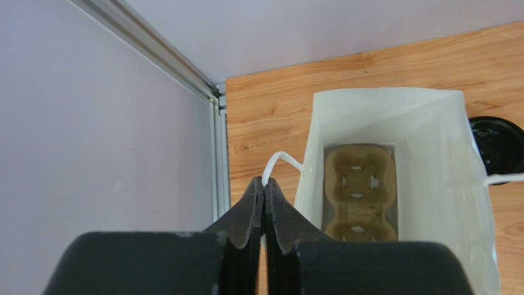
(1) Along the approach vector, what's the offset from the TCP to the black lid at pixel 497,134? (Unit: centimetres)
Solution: 15.5cm
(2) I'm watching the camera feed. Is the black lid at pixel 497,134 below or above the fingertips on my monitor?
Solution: above
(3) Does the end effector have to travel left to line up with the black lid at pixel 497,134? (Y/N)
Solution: N
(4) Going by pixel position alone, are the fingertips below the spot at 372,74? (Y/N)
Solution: Y
